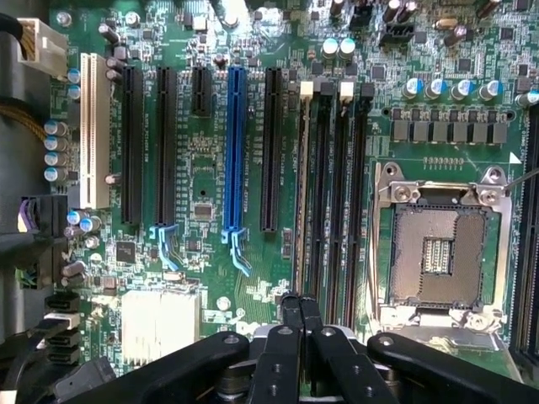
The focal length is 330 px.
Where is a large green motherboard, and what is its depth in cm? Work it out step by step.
Pixel: (388, 170)
Endpoints: (110, 188), (522, 188)
Span in pixels = 522 - 110 = 412 px
Actual span: about 23.5 cm
Depth = focal length * actual span / span in pixels = 330 * 23.5 / 412 = 18.8 cm
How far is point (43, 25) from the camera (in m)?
0.175
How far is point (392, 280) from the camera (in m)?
0.187
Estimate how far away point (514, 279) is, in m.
0.184
